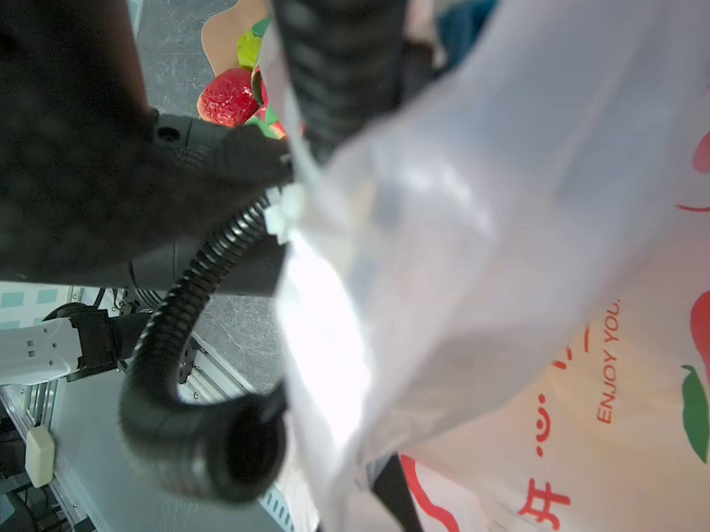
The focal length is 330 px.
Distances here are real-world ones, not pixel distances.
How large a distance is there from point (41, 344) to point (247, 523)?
33.2cm

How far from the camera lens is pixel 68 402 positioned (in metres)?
0.756

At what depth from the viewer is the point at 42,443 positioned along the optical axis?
0.784 metres

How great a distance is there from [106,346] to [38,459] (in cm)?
59.0

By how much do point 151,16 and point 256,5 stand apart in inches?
11.78

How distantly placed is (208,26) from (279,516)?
0.563m

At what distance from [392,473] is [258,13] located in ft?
1.486

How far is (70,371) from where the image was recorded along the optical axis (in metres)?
0.397

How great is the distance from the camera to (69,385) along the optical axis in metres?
0.749

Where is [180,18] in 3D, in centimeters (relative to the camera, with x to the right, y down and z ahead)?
(-26.2, -35.2, 51.2)

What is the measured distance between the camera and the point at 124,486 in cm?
64.4

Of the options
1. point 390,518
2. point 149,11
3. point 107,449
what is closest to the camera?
point 390,518

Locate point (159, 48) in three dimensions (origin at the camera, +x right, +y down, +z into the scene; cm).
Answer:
(-31.1, -32.6, 54.3)

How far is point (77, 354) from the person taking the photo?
1.331 ft

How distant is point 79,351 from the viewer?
1.338ft

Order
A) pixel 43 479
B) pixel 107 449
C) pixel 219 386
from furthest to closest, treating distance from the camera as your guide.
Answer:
pixel 43 479, pixel 107 449, pixel 219 386

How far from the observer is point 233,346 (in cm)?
48.1

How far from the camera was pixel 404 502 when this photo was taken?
0.222 feet

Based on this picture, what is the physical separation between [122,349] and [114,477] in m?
0.355

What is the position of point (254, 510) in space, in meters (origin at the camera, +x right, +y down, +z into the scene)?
(-0.134, 0.311, 0.470)

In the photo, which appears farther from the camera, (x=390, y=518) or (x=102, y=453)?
(x=102, y=453)

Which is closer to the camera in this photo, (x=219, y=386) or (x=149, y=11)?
(x=219, y=386)

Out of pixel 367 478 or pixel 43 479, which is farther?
pixel 43 479
